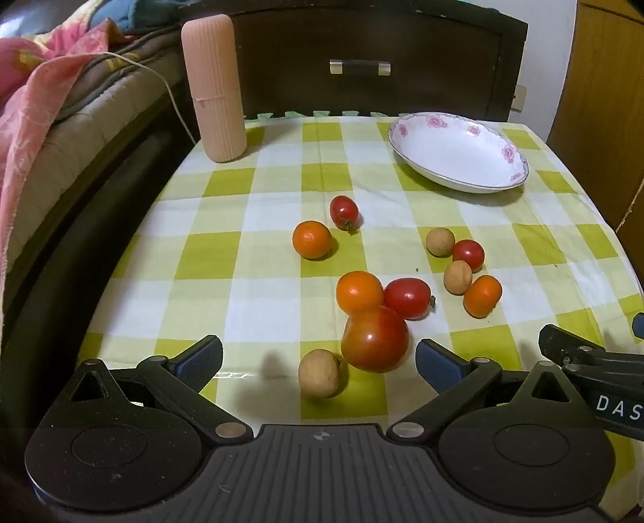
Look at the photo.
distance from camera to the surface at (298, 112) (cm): 44.6
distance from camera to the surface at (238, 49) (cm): 35.7
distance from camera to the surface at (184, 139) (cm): 40.7
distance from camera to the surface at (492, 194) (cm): 31.0
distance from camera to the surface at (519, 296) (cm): 22.6
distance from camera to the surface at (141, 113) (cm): 31.0
